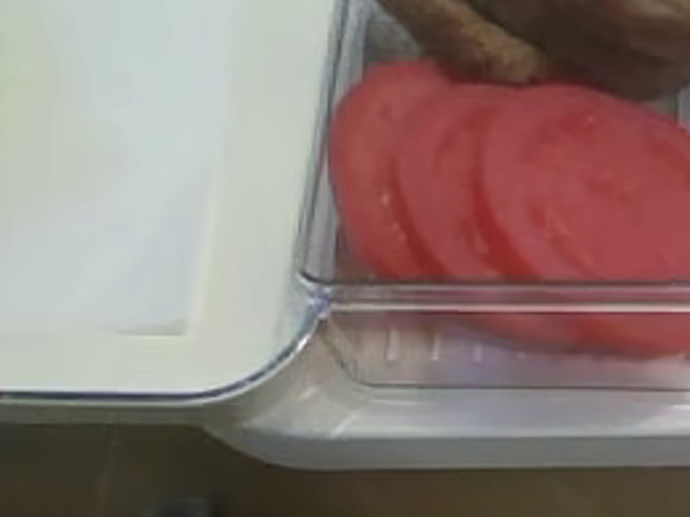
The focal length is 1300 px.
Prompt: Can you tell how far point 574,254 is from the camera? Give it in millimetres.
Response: About 315 millimetres

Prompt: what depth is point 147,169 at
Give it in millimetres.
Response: About 394 millimetres

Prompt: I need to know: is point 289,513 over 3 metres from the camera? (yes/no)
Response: No

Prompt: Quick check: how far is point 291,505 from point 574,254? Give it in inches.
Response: About 35.4 inches

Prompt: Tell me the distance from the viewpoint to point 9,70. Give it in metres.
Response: About 0.428 metres

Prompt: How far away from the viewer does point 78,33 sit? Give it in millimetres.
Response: About 436 millimetres

